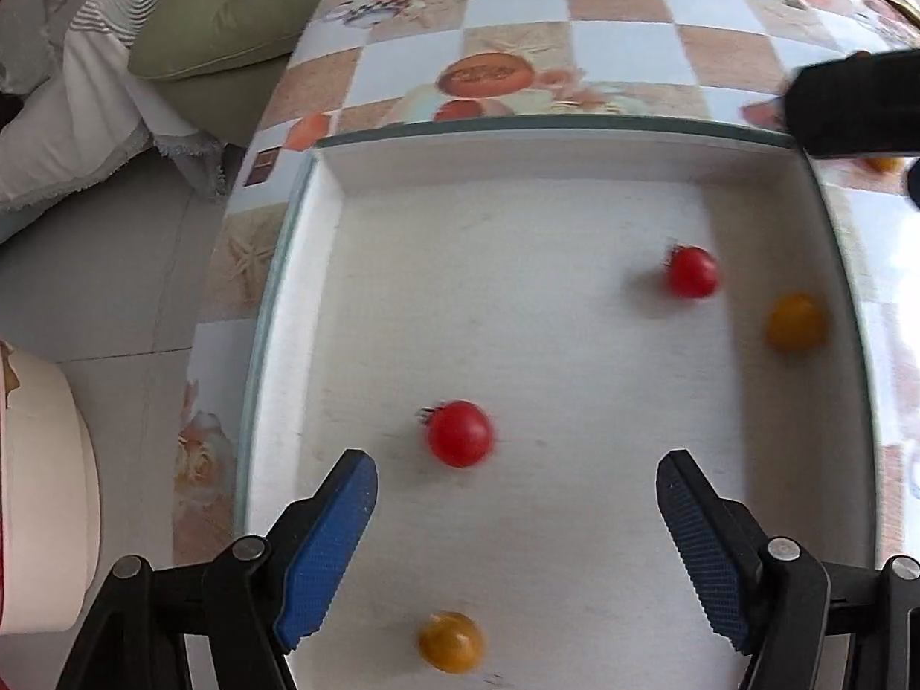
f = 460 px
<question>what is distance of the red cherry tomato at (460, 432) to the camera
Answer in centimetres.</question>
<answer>I'd say 13.9 centimetres.</answer>
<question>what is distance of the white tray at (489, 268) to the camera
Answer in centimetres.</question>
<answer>I'd say 17.8 centimetres.</answer>
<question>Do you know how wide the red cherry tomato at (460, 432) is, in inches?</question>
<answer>Around 0.8 inches, I'd say.</answer>
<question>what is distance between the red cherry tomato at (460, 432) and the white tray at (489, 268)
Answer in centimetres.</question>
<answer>About 6.9 centimetres apart.</answer>
